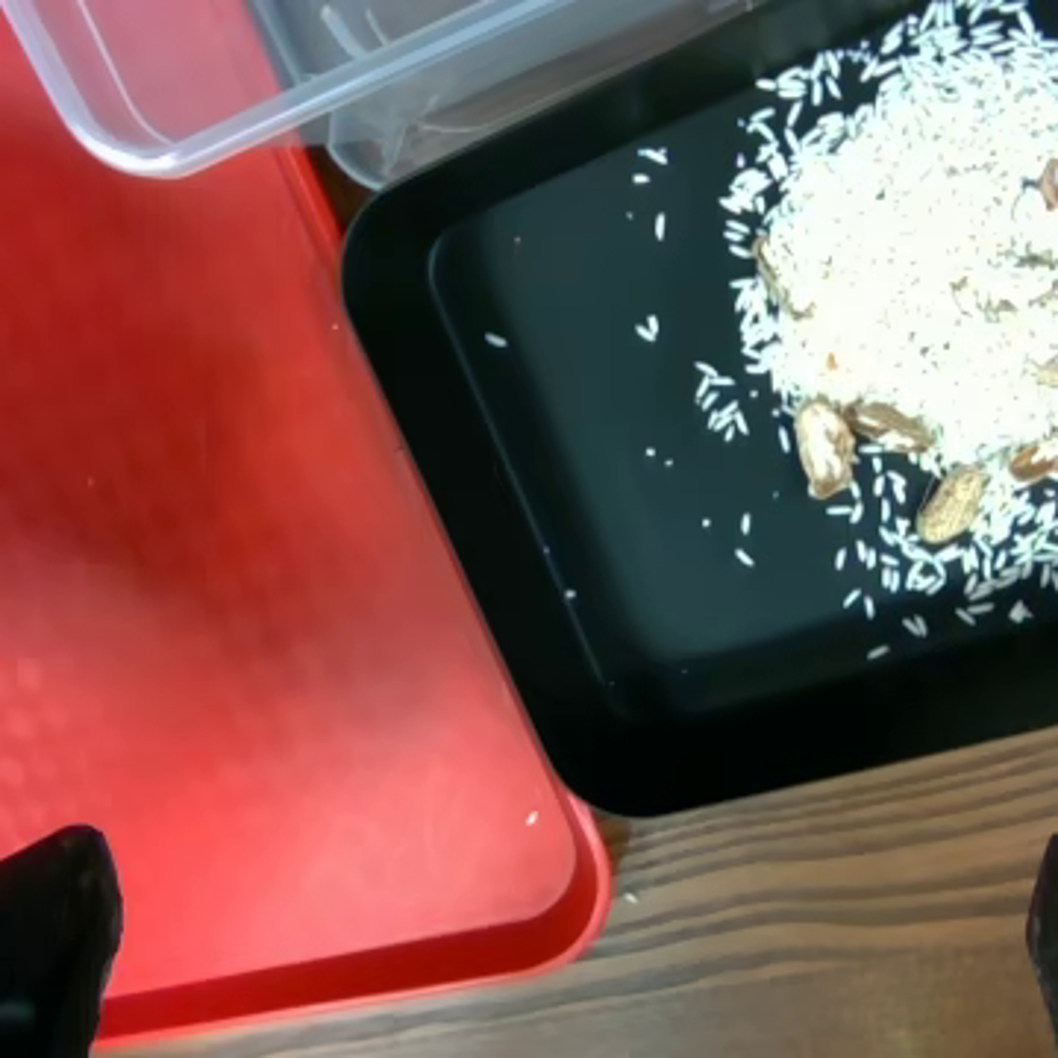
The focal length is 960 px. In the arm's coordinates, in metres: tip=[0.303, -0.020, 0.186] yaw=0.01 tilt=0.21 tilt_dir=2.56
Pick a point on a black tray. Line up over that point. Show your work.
Black tray: pixel (703, 689)
Going straight down, the gripper lands at: (696, 449)
Offset right in the image ≈ 0.006 m
Offset up in the image ≈ -0.077 m
Image right, in the arm's axes = (cos(yaw), sin(yaw)) = (cos(0.01), sin(0.01)) = (1.000, 0.010)
Image up, in the arm's axes = (-sin(yaw), cos(yaw)) = (-0.010, 1.000)
Move = offset right × image right + offset up × image up = 0.006 × (1.000, 0.010) + (-0.077) × (-0.010, 1.000) = (0.007, -0.077) m
New position = tip + move = (0.303, -0.020) + (0.007, -0.077) = (0.310, -0.097) m
Length of the move = √(0.007² + (-0.077)²) = 0.077 m
Lined up before moving (within 0.02 m)? 0.077 ≥ 0.02, so no
